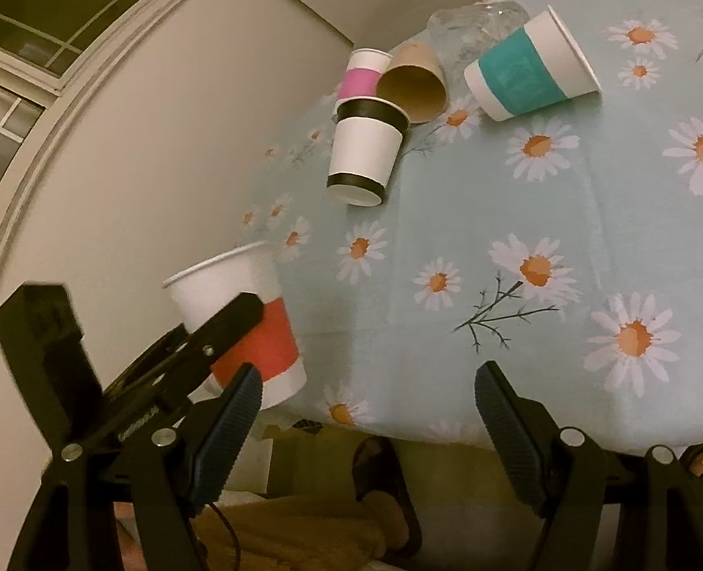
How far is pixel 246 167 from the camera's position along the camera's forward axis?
3.107 ft

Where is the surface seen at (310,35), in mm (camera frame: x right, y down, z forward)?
(-189, -1081, 1218)

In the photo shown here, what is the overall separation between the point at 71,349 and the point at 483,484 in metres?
0.63

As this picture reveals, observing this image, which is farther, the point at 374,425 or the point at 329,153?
the point at 329,153

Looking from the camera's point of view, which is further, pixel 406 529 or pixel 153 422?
pixel 406 529

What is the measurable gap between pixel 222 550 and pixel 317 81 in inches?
56.64

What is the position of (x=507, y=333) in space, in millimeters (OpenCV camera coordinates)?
(92, 29, 190)

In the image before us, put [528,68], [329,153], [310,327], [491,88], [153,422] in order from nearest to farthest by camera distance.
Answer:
[153,422] → [528,68] → [491,88] → [310,327] → [329,153]

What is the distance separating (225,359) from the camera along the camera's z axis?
0.18 m

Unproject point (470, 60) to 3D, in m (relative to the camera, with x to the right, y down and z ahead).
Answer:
(0.108, -0.207, 0.258)

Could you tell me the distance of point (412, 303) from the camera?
254 mm

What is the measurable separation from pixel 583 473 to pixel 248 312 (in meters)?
0.16

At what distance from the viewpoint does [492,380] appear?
9.9cm

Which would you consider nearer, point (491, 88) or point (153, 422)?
point (153, 422)

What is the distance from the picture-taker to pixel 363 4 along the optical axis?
1147 millimetres

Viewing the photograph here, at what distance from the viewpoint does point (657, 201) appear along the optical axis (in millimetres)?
136

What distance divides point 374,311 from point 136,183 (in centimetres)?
75.0

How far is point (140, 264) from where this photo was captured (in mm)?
707

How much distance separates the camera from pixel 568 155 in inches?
7.52

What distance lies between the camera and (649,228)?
139mm

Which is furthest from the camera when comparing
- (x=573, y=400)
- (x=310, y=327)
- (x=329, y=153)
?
(x=329, y=153)

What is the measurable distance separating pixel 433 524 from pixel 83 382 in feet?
2.14

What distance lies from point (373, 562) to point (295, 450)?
1.547 feet
